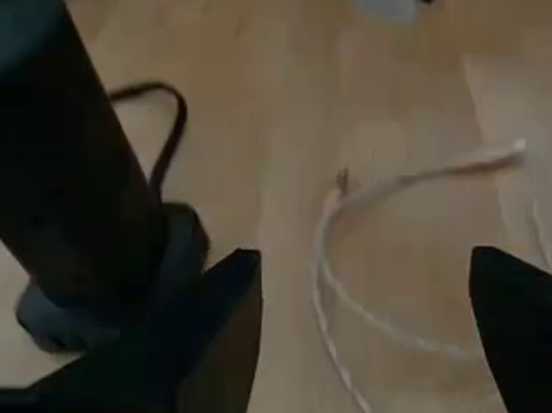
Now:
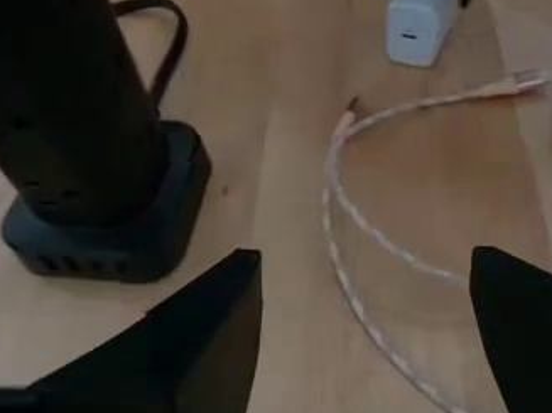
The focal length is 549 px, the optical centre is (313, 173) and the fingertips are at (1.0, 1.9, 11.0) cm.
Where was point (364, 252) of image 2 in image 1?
[347, 325]
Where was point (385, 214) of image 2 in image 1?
[369, 288]
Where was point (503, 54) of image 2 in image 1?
[481, 125]
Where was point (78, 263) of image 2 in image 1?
[86, 341]
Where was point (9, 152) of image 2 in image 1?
[23, 244]
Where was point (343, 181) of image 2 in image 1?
[329, 256]
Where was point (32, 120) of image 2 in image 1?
[47, 218]
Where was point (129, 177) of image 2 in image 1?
[131, 261]
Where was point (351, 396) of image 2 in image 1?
out of view
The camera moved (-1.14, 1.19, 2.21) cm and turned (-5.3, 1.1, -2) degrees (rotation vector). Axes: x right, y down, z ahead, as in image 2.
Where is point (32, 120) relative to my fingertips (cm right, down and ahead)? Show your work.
Match in image 1: (47, 218)
Lens distortion: small
With the camera's turn undone = (47, 218) rotated by (5.3, -1.1, 2) degrees = (34, 158)
Shift in y = 158 - 120 = 38 px
Pixels from centre = 158 - 173 = -15 px
Depth = (focal length · move down - pixels from centre · move ahead) / shift = (549 · 1.19 - (-15) · 2.21) / 38 = (653.31 - (-33.15)) / 38 = 686.46 / 38 = 18.1 cm
Right of the camera = (x - centre x) · depth / focal length = (32 - 313) · 18.1 / 549 = -9.3 cm
Down from the camera = (y - centre y) · depth / focal length = (120 - 173) · 18.1 / 549 = -1.7 cm
Offset = (right, down, depth) - fingertips = (-9.3, -1.7, 18.1) - (1.0, 1.9, 11.0) = (-10.3, -3.6, 7.1) cm
Between the fingers? no
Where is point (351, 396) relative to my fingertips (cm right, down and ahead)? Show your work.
Match in image 1: out of view, so can't triangulate
Depth by eye ≈ 20.1 cm
Right of the camera = (x - centre x) · depth / focal length = (351 - 313) · 20.1 / 549 = 1.4 cm
Down from the camera = (y - centre y) · depth / focal length = (396 - 173) · 20.1 / 549 = 8.2 cm
Offset = (right, down, depth) - fingertips = (1.4, 8.2, 20.1) - (1.0, 1.9, 11.0) = (0.4, 6.3, 9.1) cm
Between the fingers? no
